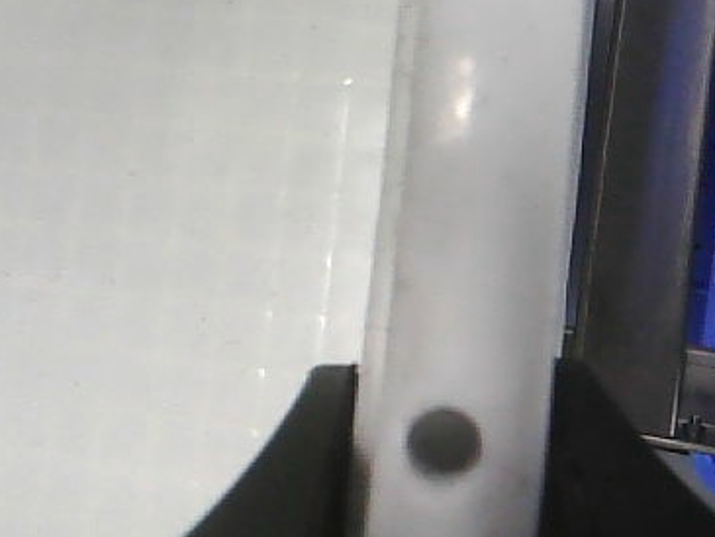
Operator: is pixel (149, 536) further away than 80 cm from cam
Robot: no
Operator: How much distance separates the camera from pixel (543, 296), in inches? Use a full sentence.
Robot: Measured from the camera, pixel (543, 296) is 3.5 in away.
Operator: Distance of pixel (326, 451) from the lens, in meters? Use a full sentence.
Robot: In camera coordinates, pixel (326, 451) has a depth of 0.097 m.
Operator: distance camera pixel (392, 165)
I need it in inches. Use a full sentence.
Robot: Looking through the camera, pixel (392, 165) is about 3.7 in away.
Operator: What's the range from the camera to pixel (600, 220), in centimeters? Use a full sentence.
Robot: Along the camera's viewing axis, pixel (600, 220) is 34.4 cm out.
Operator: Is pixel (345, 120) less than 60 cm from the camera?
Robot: yes
